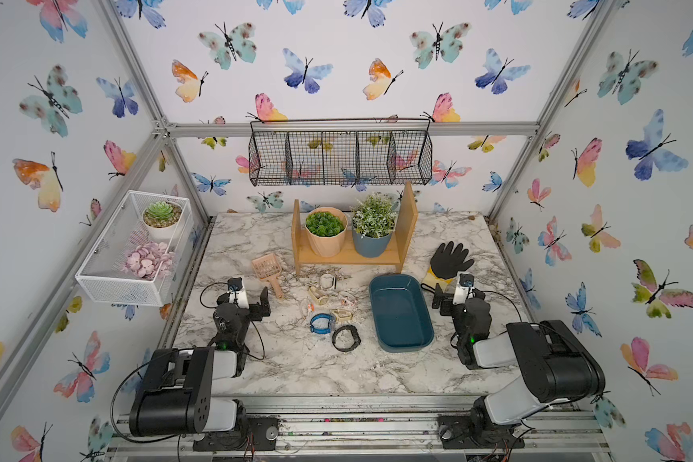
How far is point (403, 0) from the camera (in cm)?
72.2
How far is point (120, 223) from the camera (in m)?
0.73
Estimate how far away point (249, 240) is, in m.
1.16
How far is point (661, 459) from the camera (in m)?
0.61
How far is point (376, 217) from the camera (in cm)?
90.6
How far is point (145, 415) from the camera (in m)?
0.43
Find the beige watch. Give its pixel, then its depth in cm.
(323, 300), 97.4 cm
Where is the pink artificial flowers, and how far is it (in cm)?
(151, 260), 63.5 cm
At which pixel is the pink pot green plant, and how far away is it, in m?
(325, 227), 0.932 m
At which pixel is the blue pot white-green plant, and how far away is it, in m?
(374, 216), 0.902 m
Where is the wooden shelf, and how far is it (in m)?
(301, 255), 1.012 m
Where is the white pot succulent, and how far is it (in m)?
(161, 218), 0.726 m
